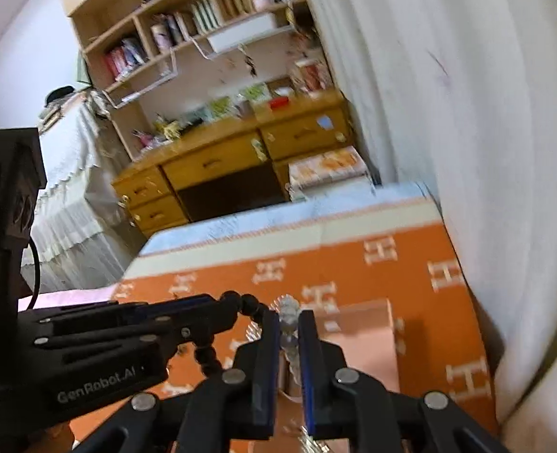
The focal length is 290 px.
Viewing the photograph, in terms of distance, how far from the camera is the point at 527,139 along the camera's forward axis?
0.145 metres

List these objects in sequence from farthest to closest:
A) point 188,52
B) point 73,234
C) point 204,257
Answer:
point 73,234 → point 188,52 → point 204,257

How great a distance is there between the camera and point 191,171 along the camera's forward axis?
124.5 centimetres

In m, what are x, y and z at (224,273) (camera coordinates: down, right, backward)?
(0.080, -0.093, -0.492)

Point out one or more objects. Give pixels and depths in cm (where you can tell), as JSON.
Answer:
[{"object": "white pearl strand", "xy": [289, 339]}, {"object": "pink tray", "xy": [377, 344], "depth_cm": 28.3}]

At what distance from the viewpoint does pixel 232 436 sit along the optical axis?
61 mm

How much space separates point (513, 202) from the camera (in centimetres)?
19.6

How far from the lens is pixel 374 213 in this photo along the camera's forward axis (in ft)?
1.570

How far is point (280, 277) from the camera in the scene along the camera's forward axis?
434mm

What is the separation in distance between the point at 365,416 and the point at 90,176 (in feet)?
5.460

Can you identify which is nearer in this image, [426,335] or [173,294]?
[426,335]

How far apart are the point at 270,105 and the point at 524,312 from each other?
1.229 meters

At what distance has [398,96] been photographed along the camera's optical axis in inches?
19.12

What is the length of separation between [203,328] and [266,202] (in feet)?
4.655

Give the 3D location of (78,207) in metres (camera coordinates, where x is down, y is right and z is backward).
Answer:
(-0.117, -1.092, -1.320)

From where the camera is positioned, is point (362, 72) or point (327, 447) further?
point (362, 72)

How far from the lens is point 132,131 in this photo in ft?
4.959

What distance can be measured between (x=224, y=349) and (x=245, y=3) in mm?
1431
